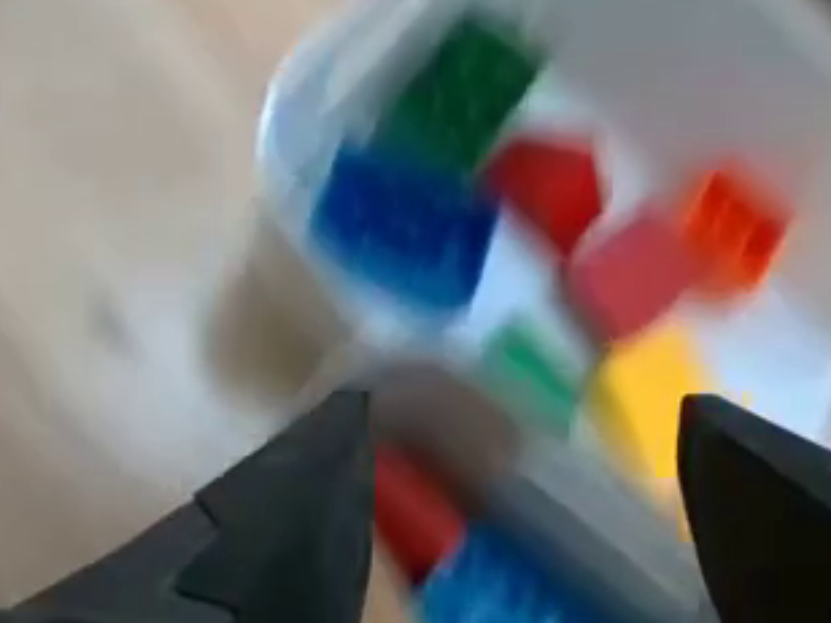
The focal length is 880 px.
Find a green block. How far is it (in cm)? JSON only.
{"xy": [449, 111], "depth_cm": 25.4}
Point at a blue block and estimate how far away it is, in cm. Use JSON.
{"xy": [400, 222], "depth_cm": 23.5}
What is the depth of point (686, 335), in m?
0.26
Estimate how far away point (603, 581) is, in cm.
20.9
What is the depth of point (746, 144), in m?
0.27
